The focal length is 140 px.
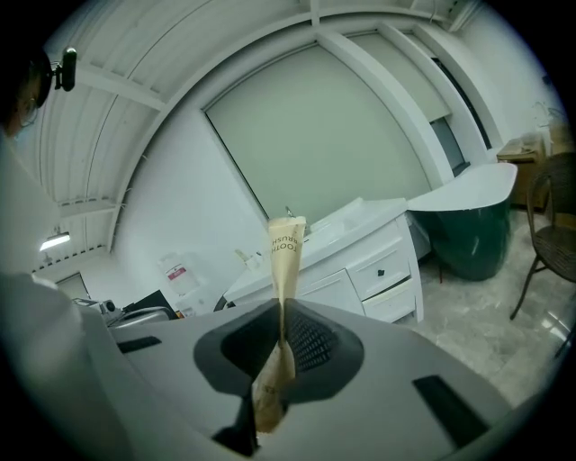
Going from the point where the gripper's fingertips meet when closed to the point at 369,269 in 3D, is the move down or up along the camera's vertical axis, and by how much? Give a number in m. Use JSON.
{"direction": "down", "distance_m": 0.124}

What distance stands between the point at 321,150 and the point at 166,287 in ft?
6.78

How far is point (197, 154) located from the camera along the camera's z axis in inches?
41.56

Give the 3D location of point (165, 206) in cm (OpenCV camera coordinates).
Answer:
(-136.9, -26.7, 122.2)

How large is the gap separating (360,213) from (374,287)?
413 mm

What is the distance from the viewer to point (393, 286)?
54.6 cm

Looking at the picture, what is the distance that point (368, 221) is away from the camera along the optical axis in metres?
0.51

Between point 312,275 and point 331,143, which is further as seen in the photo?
point 331,143

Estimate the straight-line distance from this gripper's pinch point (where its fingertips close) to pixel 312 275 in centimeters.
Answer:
52.2

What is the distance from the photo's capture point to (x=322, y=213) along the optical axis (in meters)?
1.14

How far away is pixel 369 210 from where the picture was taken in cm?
68.6

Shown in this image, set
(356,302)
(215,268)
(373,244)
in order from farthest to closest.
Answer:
(215,268), (356,302), (373,244)

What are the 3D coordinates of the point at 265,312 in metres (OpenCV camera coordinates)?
(-0.016, 0.064, 0.095)

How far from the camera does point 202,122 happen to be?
100.2 cm

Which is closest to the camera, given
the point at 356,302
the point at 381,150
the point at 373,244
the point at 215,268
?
the point at 373,244

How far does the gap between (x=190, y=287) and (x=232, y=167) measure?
1.27 meters

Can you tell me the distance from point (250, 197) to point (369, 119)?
51.14 inches

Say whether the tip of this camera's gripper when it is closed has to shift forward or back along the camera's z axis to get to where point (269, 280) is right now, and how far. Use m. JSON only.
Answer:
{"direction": "forward", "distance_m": 0.494}

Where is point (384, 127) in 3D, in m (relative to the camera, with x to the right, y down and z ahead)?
(0.892, -0.935, 0.895)

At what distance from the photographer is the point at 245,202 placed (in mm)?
1067

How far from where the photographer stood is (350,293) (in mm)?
579

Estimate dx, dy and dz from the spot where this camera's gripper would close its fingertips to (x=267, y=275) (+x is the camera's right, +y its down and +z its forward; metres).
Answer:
(-0.079, 0.153, 0.496)

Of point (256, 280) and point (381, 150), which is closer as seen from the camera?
point (256, 280)

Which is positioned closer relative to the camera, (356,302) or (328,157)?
(356,302)

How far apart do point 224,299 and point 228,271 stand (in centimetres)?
29.9

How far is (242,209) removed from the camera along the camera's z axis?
108.1cm

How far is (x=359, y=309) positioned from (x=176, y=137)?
7.110 ft
